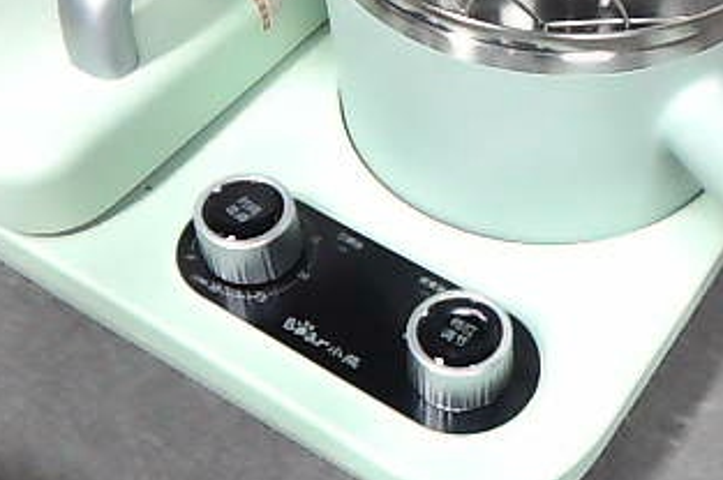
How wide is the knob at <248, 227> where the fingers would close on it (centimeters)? 3.2
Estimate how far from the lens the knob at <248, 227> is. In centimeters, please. 33.8
